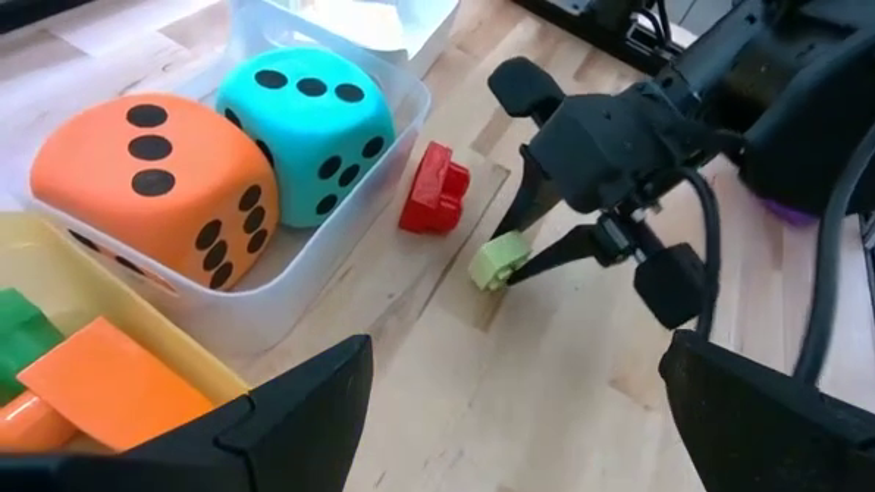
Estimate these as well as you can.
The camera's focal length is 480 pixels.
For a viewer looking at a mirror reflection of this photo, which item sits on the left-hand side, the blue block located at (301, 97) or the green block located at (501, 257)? The green block
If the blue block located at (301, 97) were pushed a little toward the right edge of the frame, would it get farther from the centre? No
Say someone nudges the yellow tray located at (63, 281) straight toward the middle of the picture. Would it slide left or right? Right
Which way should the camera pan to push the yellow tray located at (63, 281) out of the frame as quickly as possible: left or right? Right
